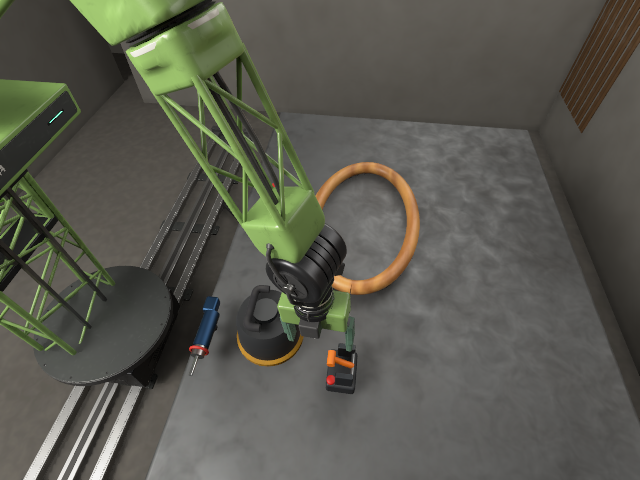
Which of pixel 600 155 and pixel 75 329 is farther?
pixel 600 155

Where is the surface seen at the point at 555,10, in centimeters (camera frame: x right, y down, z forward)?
(131.4, -128.0, 206.7)

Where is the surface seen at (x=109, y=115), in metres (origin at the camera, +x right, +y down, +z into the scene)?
(-1.574, -0.931, 2.771)

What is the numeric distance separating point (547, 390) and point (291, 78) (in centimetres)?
240.2

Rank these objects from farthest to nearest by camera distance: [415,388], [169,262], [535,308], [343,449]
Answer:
[169,262] > [535,308] > [415,388] > [343,449]

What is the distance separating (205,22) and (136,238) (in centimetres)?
193.3

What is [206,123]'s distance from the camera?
8.866 ft

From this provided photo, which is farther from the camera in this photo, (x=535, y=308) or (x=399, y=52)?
(x=399, y=52)

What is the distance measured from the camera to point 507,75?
2.369m

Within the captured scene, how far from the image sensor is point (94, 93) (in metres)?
2.763

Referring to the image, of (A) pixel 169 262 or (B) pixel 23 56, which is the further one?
(B) pixel 23 56

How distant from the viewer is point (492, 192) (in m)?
1.150

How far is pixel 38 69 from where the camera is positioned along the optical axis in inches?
89.55

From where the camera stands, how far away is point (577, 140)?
7.043ft

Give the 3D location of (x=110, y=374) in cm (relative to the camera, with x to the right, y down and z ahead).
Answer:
(-72.5, 46.6, 128.3)

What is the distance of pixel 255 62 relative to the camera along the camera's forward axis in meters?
2.523

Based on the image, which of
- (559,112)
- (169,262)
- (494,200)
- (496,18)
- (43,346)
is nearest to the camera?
(494,200)

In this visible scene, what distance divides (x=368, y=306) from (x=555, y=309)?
449mm

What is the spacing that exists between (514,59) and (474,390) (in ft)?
7.427

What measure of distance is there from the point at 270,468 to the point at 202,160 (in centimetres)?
58.2

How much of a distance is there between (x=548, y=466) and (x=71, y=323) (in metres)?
1.547

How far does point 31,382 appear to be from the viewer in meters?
1.522

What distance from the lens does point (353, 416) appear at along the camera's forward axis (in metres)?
0.740
